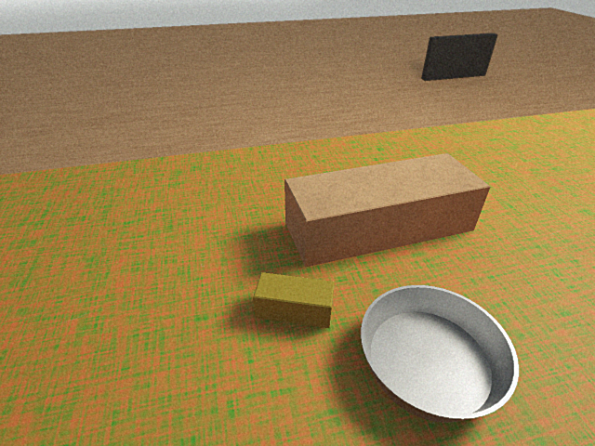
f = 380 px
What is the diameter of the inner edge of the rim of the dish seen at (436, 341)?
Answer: approx. 0.084 m
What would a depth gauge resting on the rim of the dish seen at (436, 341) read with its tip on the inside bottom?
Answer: approx. 0.018 m
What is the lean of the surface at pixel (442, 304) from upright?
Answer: approx. 19 degrees
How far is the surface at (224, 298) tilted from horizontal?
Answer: approx. 0 degrees
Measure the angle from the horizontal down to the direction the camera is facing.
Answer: approx. 39 degrees
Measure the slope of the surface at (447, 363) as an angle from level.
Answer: approx. 0 degrees
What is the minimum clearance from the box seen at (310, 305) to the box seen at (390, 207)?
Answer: approx. 0.031 m
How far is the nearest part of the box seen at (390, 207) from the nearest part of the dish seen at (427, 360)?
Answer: approx. 0.056 m
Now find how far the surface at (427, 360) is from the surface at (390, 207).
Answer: approx. 0.110 m
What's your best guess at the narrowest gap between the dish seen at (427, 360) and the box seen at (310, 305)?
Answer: approx. 0.021 m
